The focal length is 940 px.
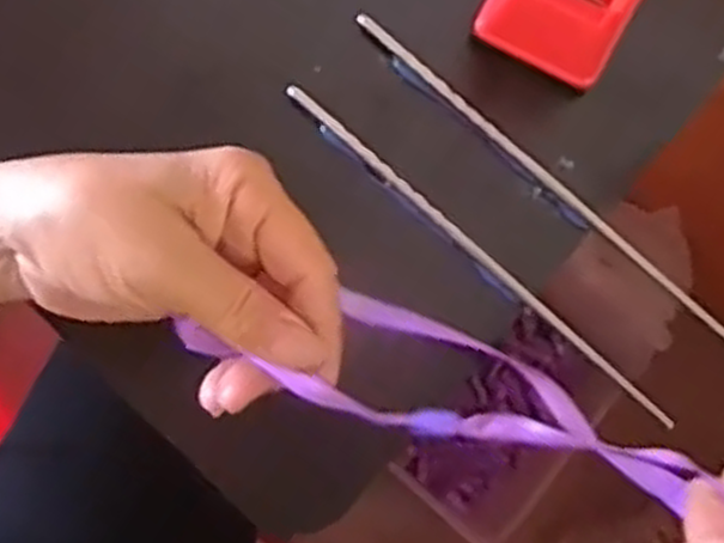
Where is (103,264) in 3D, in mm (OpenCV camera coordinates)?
(-81, -2, 288)

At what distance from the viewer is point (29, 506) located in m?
0.607

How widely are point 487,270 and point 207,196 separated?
16.5cm

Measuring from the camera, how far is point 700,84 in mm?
457

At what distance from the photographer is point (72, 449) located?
61.2cm

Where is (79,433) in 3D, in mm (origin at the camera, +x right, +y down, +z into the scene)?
(-187, 106, 613)

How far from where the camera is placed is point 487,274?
43.0 centimetres

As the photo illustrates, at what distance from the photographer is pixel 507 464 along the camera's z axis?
109.9 cm

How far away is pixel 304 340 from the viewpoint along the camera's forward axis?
308 millimetres

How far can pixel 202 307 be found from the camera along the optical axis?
29.8 cm

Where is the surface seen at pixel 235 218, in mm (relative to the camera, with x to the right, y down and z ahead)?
(-43, -18, 311)

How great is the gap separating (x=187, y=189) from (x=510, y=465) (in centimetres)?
86.1

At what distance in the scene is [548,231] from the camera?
1.422ft

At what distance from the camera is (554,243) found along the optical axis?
0.435 m
